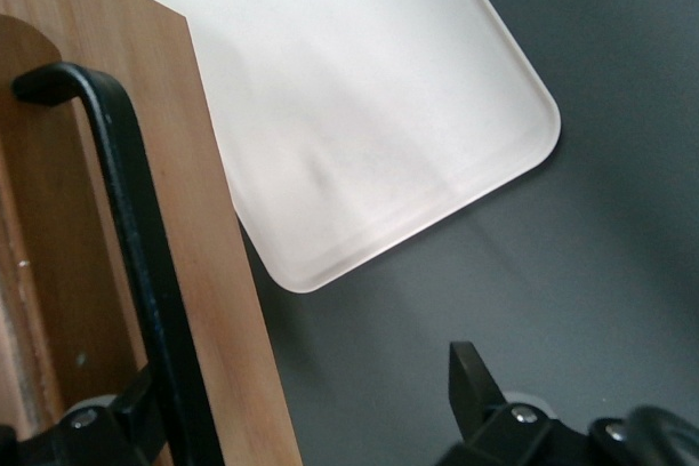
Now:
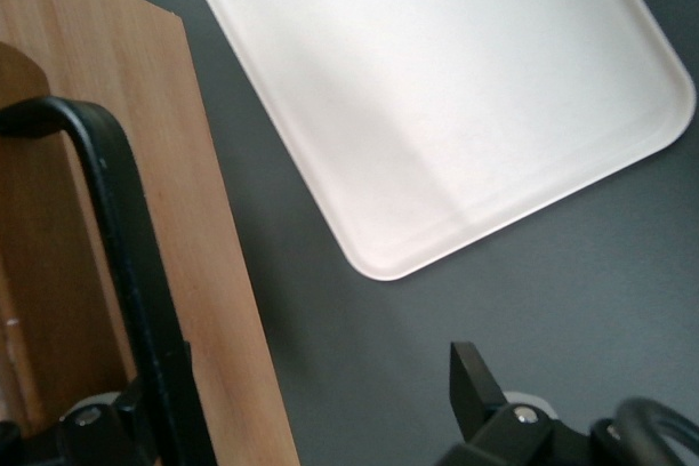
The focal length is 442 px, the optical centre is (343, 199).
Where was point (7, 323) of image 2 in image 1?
moved
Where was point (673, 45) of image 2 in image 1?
[542, 71]
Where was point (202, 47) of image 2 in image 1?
hidden
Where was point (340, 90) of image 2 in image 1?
[261, 118]
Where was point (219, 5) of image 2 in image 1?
hidden
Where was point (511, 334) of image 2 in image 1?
[417, 341]
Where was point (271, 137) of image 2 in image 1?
hidden
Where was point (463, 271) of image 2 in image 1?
[372, 282]
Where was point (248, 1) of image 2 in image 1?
hidden
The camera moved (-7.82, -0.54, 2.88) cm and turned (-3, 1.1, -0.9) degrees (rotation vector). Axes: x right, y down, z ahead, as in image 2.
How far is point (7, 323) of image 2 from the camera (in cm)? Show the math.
In image 1: it moved, so can't triangulate
Estimated depth ≈ 11.4 cm
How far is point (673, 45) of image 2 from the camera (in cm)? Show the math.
In image 1: (542, 71)
Lens distortion: small
Corrected for the turn = (542, 71) rotated by (3, -1.1, 0.9) degrees = (537, 50)
Disparity in x = 537 − 673 = -136 px
Pixels from centre = 537 − 343 = 194 px
Depth = (focal length × move right − pixels from centre × move ahead) / disparity = (442 × (-7.82) − 194 × 2.88) / (-136) = (-3456.44 − 558.72) / (-136) = -4015.16 / (-136) = 29.5 cm
